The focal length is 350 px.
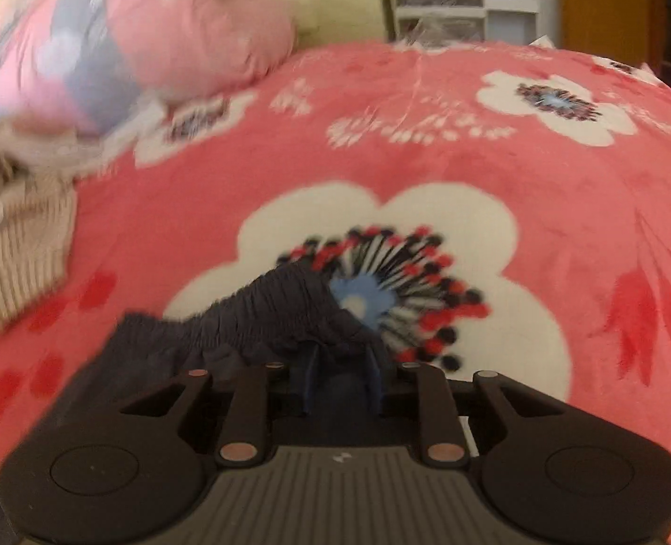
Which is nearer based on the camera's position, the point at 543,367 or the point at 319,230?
the point at 543,367

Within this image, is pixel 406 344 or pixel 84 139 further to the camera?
pixel 84 139

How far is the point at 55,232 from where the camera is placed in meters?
0.321

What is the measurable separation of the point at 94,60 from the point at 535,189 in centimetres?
73.0

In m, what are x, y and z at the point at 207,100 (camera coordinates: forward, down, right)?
(0.607, -0.341, -0.256)

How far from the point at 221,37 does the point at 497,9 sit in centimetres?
146.0

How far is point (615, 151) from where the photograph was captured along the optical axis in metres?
0.262

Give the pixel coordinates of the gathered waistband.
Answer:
(261, 312)

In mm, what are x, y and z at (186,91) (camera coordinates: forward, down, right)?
(574, -350, -291)

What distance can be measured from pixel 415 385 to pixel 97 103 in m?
0.732

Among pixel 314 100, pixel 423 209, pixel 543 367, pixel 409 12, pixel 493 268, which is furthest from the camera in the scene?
pixel 409 12

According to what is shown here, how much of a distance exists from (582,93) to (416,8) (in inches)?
56.28

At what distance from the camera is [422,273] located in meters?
0.198

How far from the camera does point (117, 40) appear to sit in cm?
45.2

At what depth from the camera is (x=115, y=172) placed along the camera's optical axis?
0.462m

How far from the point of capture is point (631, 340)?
0.445 feet

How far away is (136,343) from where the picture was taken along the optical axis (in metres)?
0.175

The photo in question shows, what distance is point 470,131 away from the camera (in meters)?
0.317
